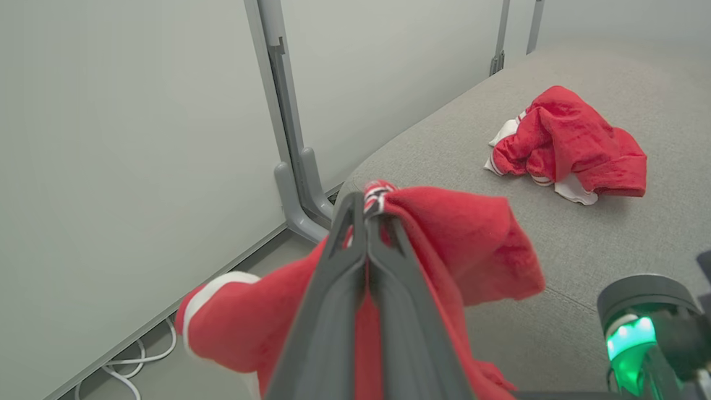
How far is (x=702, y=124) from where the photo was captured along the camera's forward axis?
1.824 feet

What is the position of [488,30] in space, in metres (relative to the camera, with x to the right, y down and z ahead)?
(0.504, -0.640, 1.270)

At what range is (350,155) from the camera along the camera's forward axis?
100.3cm

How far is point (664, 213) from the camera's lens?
0.407 metres

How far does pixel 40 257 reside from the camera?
1.747 feet

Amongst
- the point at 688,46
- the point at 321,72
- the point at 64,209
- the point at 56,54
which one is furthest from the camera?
the point at 688,46

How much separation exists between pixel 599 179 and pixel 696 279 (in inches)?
5.40

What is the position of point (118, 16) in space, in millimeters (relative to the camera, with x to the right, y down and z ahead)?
(-332, -258, 488)

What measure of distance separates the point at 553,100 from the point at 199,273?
2.385 ft

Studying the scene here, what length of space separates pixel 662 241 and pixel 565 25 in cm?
114.5

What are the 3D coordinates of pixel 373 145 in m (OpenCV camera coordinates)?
(0.057, -0.164, 1.060)

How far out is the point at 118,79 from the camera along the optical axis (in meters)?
0.520

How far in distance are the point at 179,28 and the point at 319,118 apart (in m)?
0.368

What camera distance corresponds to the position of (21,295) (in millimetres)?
531

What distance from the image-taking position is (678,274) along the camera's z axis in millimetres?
347

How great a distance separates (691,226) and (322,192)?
29.13 inches

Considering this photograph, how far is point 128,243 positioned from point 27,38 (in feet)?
1.103

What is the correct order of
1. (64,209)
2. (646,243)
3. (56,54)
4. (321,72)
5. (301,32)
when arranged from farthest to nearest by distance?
(321,72) → (301,32) → (64,209) → (56,54) → (646,243)

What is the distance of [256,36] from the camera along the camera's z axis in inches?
25.81

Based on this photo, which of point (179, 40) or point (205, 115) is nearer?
point (179, 40)

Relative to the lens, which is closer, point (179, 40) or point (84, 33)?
point (84, 33)

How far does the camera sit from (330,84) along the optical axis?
837 millimetres

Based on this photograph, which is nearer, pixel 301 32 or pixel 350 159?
pixel 301 32
